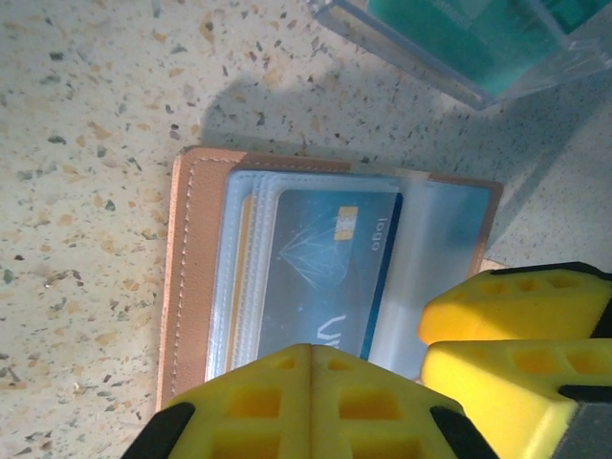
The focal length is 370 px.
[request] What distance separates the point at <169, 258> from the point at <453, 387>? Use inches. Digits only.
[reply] 3.5
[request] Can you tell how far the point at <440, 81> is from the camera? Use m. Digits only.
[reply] 0.145
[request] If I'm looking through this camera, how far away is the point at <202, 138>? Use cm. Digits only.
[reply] 9.4
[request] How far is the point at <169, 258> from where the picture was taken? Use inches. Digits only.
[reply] 3.8
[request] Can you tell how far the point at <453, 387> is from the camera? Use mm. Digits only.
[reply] 107
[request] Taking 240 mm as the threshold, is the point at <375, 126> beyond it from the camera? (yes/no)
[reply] No
